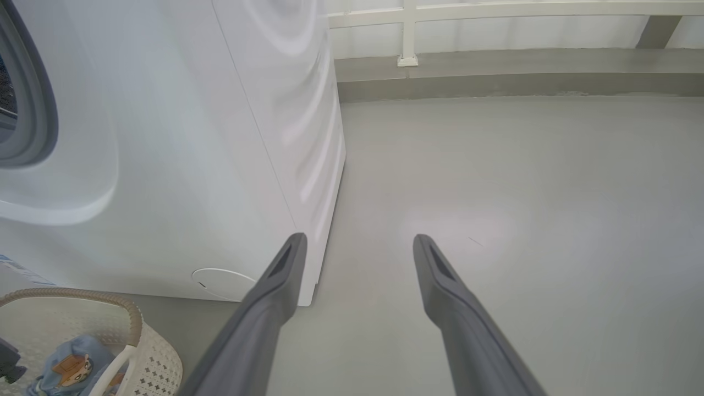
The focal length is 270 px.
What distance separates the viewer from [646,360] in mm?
336

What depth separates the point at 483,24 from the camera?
96.6cm

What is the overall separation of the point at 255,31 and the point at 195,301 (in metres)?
0.426

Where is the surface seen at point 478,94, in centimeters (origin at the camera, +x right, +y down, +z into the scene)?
(41.7, -40.8, 87.9)

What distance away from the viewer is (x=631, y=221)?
0.489m

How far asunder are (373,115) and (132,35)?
0.781m

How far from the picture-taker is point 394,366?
37.1 cm

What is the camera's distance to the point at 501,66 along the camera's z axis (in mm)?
886

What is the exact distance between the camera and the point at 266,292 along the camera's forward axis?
77 millimetres

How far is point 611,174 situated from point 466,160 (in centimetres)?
31.0

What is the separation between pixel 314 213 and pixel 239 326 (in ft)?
1.218

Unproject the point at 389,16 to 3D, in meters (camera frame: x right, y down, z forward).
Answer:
(0.124, -0.660, 0.869)

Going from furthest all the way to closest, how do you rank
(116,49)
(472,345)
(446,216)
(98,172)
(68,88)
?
1. (446,216)
2. (98,172)
3. (68,88)
4. (116,49)
5. (472,345)

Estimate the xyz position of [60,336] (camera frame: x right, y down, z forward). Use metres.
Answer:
(-0.461, 0.186, 0.406)

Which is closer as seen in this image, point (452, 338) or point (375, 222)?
point (452, 338)

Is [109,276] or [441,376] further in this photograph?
[109,276]

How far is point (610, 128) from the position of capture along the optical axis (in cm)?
69.9

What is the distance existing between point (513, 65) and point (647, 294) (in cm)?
80.0

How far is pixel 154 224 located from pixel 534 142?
0.818 meters

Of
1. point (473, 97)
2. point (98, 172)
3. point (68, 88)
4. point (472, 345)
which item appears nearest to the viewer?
point (472, 345)

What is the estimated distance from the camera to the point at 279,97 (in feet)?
0.958

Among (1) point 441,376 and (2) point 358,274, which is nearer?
(1) point 441,376

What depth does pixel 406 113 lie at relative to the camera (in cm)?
86.6
